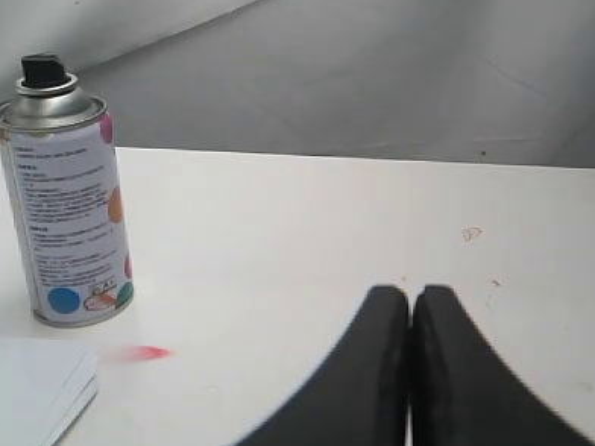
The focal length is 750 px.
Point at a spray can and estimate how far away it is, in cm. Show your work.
Pixel: (64, 205)
Edges: (43, 53), (82, 326)
Apparent size = √((82 - 43)² + (326 - 53)²) = 276 px
Actual size ≈ 16.7 cm
Distance = focal length · actual size / apparent size = 750 · 16.7 / 276 = 45.4 cm
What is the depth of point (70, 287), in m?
0.453
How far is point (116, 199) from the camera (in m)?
0.460
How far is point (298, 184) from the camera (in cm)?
65.8
